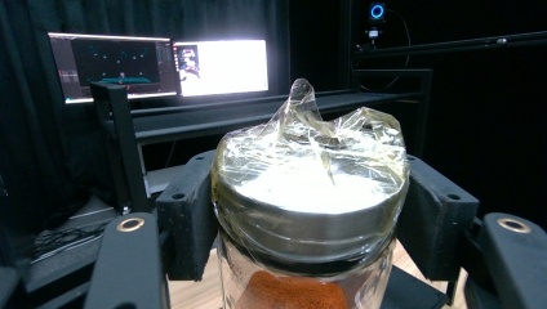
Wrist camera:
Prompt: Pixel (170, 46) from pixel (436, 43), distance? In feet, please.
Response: 5.5 ft

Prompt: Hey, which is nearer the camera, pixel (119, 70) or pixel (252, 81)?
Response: pixel (119, 70)

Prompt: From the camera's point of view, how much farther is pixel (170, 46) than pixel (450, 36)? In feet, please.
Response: 2.7 ft

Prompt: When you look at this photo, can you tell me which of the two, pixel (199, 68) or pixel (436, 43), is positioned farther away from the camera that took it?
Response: pixel (199, 68)

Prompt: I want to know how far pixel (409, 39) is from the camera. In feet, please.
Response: 4.3 ft

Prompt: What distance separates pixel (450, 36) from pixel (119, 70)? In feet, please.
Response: 6.1 ft

